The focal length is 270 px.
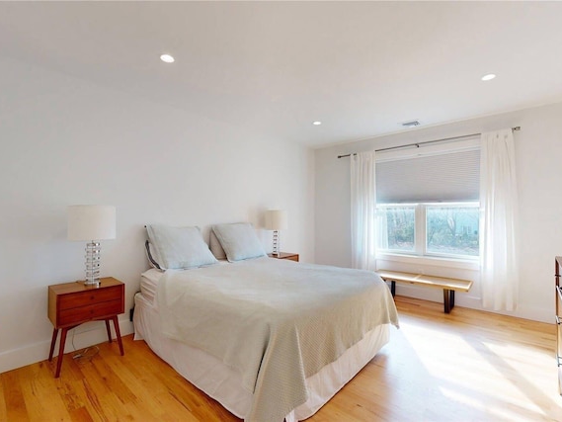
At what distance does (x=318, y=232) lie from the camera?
5.14 metres

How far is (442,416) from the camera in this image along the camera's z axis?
1.66 m

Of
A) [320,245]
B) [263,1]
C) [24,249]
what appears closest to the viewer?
[263,1]

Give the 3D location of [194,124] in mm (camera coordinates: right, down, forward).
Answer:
(-1066, -1069, 3394)

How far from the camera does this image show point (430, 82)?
2.53m

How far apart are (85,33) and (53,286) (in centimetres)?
197

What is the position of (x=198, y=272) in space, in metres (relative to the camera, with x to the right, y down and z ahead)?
(-0.80, 0.59, 2.66)

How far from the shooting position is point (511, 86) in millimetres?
2605

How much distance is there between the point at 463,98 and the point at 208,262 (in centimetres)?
327

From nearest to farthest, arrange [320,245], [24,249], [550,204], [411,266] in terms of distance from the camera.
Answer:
[24,249] → [550,204] → [411,266] → [320,245]

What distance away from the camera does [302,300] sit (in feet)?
5.94

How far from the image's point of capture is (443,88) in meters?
2.65

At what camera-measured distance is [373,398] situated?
1.83m

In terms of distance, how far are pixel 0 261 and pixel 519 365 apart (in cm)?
424

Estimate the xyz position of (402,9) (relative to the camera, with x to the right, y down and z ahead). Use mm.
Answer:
(724, -1199, 1616)

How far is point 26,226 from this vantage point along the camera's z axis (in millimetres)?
2295

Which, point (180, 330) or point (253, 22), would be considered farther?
point (180, 330)

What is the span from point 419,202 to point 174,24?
367cm

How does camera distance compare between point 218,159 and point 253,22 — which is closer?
point 253,22

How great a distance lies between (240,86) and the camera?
2.65 meters

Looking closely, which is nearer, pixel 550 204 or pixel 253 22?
pixel 253 22

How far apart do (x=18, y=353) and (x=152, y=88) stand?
2538 millimetres

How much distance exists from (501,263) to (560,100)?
6.24ft
